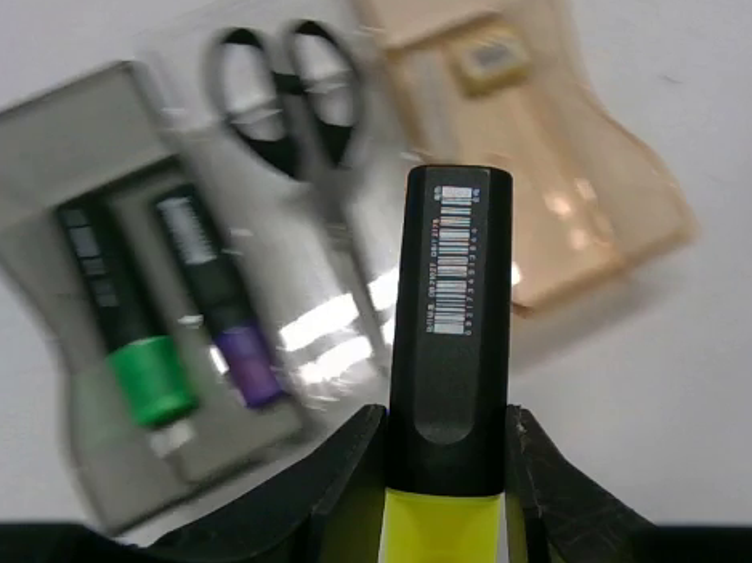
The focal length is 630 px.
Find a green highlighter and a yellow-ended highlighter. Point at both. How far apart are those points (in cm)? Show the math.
Green highlighter: at (140, 348), depth ~ 26.6 cm
Yellow-ended highlighter: at (451, 348), depth ~ 14.8 cm
Offset across the image ~ 13.6 cm
Depth offset = 26.6 - 14.8 = 11.8 cm
Total distance = sqrt(offset across the image**2 + depth offset**2) = sqrt(13.6**2 + 11.8**2) = 18.0 cm
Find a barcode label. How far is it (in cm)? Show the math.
Position in the image: (454, 233)
Edges: (449, 334), (456, 187)
Size in pixels = sqrt((456 - 449)**2 + (334 - 187)**2) = 147 px
Real size ~ 3.7 cm
Distance from the camera = focal length * real size / size in pixels = 630 * 3.7 / 147 = 15.9 cm
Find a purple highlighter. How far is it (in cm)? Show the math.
Position in the image: (212, 276)
Edges: (173, 188), (266, 405)
Size in pixels = sqrt((266 - 173)**2 + (405 - 188)**2) = 236 px
Real size ~ 10.7 cm
Distance from the camera = focal length * real size / size in pixels = 630 * 10.7 / 236 = 28.6 cm
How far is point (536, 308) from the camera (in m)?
0.30
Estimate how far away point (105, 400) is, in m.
0.28
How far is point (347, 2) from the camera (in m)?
0.31
